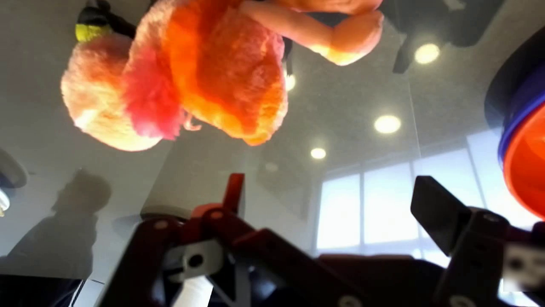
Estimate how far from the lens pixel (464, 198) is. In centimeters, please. 32.2 cm
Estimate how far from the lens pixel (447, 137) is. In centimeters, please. 26.1 cm
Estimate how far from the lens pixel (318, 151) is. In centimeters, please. 30.4 cm
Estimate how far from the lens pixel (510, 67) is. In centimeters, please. 20.4 cm
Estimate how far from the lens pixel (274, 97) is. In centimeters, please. 17.1 cm
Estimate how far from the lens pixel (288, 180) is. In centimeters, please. 35.3 cm
